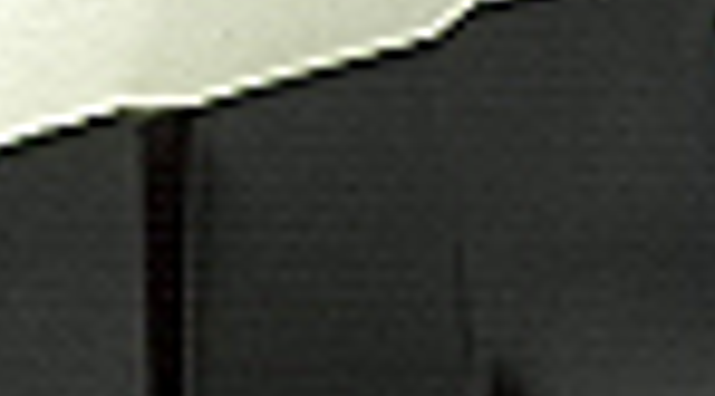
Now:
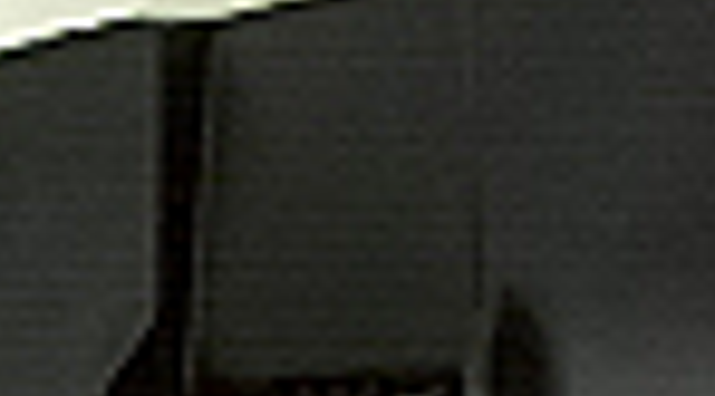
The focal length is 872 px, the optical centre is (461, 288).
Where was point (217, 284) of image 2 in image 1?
[208, 372]
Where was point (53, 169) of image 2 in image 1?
[39, 267]
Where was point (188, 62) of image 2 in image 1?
[169, 153]
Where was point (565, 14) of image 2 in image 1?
[534, 87]
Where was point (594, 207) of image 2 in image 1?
[576, 277]
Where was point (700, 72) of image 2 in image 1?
[671, 137]
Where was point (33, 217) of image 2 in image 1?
[22, 316]
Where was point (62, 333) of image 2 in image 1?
out of view
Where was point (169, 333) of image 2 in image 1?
out of view
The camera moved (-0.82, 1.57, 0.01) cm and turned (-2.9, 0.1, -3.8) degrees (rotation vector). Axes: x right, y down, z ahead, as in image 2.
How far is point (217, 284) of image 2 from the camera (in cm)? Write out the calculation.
Same point in image 1: (208, 372)
Lens distortion: small
With the camera's turn undone = (208, 372) rotated by (2.9, -0.1, 3.8) degrees = (204, 311)
Disparity in y = 311 − 284 = 27 px
Pixels from centre = 311 − 288 = 23 px
Depth = (focal length × move down − pixels from centre × move ahead) ÷ disparity = (872 × 1.57 − 23 × 0.01) ÷ 27 = (1369.04 − 0.23) ÷ 27 = 1368.81 ÷ 27 = 50.7 cm
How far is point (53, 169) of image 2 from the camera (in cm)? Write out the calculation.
Same point in image 1: (39, 267)
Lens distortion: small
With the camera's turn undone = (39, 267) rotated by (2.9, -0.1, 3.8) degrees = (40, 195)
Disparity in y = 195 − 169 = 26 px
Pixels from centre = 195 − 288 = -93 px
Depth = (focal length × move down − pixels from centre × move ahead) ÷ disparity = (872 × 1.57 − (-93) × 0.01) ÷ 26 = (1369.04 − (-0.93)) ÷ 26 = 1369.97 ÷ 26 = 52.7 cm
